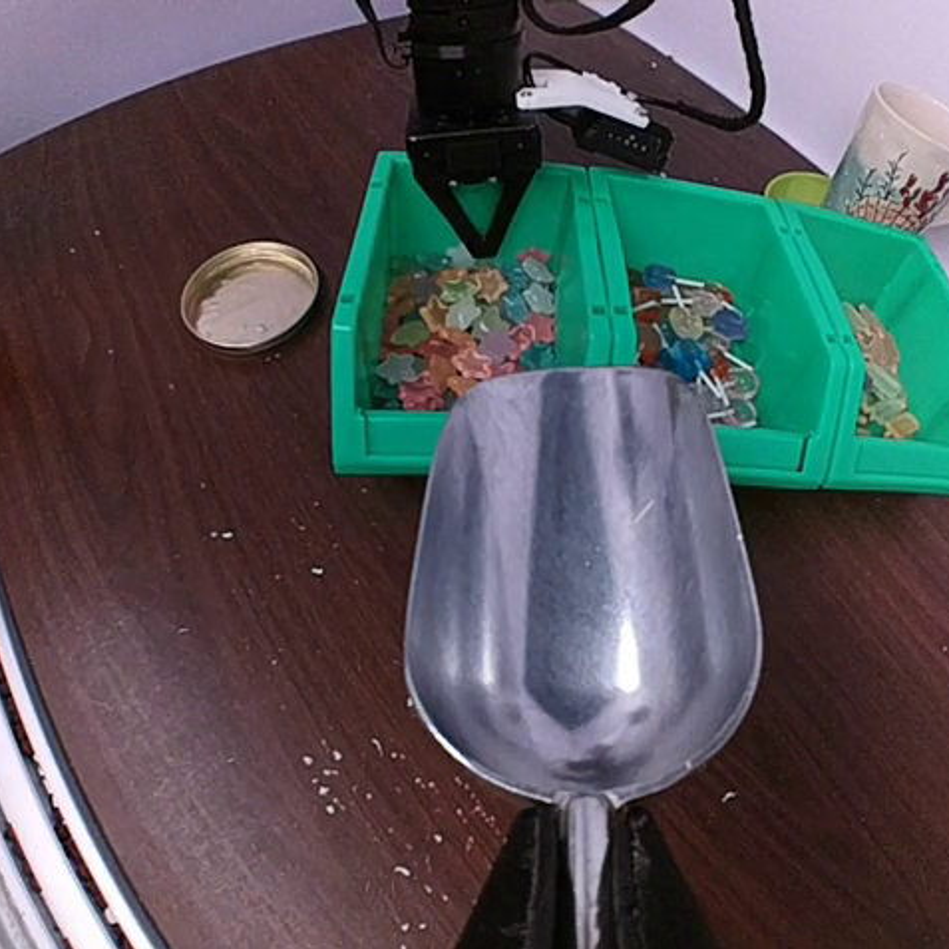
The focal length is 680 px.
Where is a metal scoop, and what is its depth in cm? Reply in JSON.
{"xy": [585, 617], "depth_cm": 12.3}
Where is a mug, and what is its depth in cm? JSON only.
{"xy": [912, 154], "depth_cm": 37.8}
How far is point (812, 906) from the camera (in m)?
0.261
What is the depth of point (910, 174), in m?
0.390
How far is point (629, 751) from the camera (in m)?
0.105
